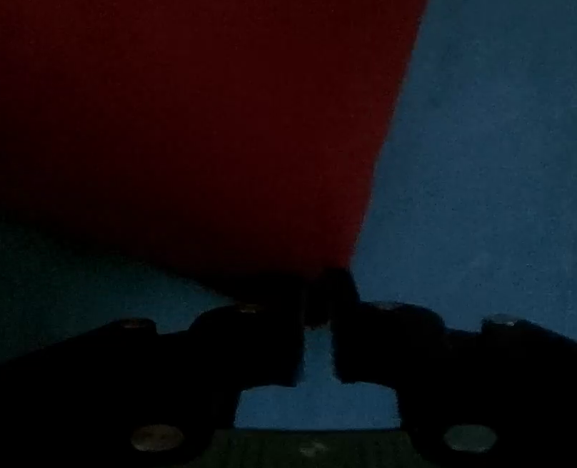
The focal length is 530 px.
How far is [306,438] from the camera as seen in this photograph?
0.214ft

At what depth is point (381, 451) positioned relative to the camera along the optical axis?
0.207 feet

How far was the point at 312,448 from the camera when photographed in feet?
0.209

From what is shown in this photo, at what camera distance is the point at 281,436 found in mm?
65
